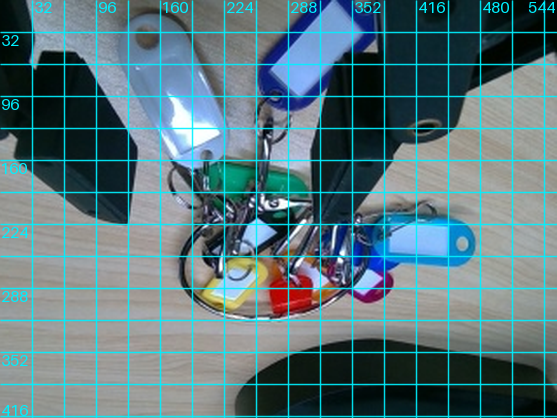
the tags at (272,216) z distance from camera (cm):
16
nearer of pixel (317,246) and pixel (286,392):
pixel (317,246)
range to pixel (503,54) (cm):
7
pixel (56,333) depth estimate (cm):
19
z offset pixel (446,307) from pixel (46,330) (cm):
5
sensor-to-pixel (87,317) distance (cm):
19
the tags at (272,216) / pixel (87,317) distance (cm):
11
